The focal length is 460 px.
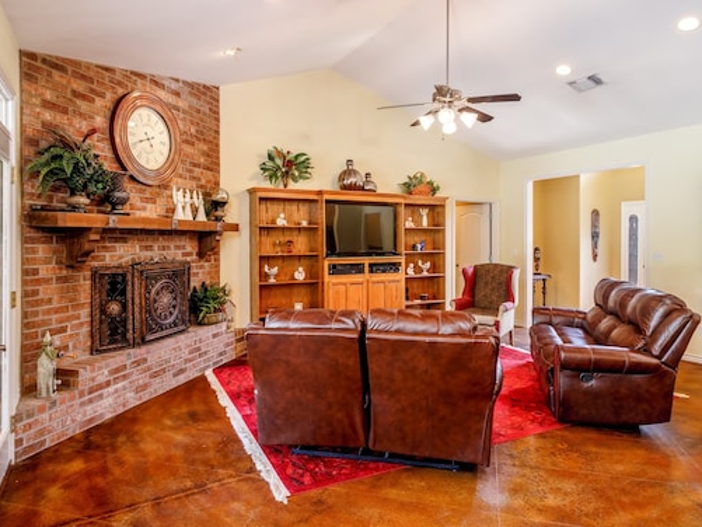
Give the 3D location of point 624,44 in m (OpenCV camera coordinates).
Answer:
(2.43, -1.95, 3.99)

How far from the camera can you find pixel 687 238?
514 cm

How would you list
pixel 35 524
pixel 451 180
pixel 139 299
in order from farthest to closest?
pixel 451 180
pixel 139 299
pixel 35 524

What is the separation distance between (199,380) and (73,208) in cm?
201

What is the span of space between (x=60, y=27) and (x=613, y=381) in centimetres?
446

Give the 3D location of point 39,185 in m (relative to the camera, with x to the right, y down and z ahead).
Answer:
(-2.23, -0.56, 3.29)

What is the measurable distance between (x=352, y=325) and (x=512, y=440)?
1.49m

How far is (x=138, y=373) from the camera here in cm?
393

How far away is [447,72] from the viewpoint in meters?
4.84

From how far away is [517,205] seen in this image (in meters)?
7.20

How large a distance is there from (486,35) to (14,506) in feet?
16.5

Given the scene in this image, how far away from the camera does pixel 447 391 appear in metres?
2.57

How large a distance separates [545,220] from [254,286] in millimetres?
5479

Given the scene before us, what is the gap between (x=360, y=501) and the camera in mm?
2466

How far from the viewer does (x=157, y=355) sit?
4.14 m

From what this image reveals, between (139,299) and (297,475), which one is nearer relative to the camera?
(297,475)

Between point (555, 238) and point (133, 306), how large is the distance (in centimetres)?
688

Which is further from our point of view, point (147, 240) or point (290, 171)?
point (290, 171)

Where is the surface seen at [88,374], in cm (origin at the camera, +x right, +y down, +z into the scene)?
(-193, 82, 344)

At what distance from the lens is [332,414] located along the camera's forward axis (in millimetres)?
2814

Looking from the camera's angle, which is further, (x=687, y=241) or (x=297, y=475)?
(x=687, y=241)

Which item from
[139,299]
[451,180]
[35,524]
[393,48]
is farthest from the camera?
[451,180]

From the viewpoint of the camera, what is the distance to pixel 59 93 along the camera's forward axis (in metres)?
3.53
